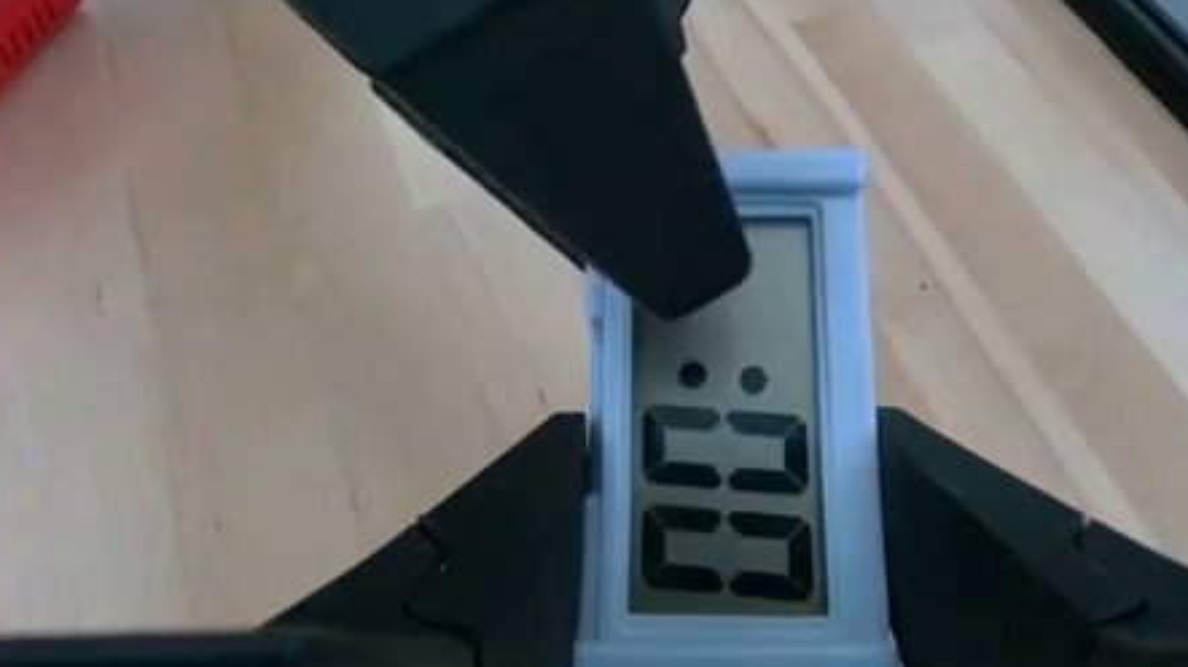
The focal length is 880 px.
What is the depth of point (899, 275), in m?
0.331
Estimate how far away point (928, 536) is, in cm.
8.4
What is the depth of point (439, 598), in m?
0.062
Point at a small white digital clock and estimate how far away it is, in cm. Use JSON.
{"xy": [737, 606], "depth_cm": 9.6}
